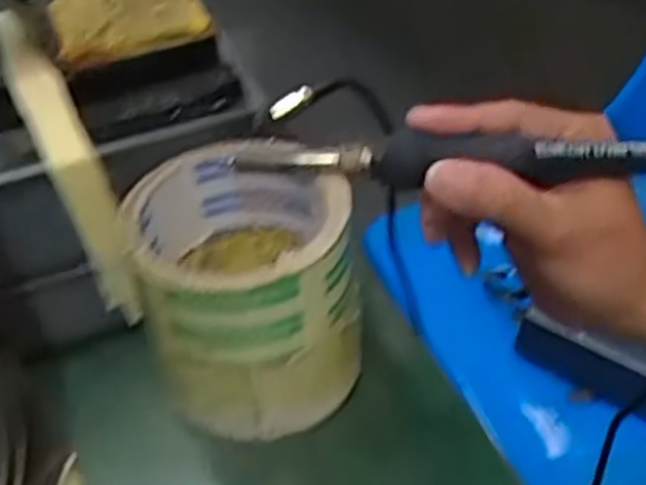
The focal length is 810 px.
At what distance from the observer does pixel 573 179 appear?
0.32m

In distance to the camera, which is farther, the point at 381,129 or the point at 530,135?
the point at 381,129

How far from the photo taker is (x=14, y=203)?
1.065 feet

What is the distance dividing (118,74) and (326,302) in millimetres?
130

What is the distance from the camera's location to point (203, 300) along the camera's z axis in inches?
10.93

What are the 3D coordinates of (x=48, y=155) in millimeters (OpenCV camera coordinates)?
(-109, -34, 322)

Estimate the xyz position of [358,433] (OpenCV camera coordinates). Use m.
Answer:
(0.015, 0.079, 0.337)

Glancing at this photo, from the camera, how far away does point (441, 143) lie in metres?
0.31

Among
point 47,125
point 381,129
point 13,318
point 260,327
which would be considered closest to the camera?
point 260,327

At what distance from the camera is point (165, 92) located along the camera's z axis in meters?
0.34

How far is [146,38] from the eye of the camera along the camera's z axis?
0.34m

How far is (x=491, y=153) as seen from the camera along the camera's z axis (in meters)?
0.31

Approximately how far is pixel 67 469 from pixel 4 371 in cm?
6.2

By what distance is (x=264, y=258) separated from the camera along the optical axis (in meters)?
0.37

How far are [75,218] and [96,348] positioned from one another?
0.07 m

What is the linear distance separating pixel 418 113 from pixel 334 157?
0.04 m

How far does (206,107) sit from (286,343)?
0.343 ft

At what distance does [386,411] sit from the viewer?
1.129ft

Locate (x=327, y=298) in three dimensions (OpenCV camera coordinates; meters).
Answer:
(0.002, 0.021, 0.305)

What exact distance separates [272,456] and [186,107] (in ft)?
0.48

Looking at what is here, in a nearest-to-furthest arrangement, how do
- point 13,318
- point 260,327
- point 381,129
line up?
point 260,327 < point 13,318 < point 381,129
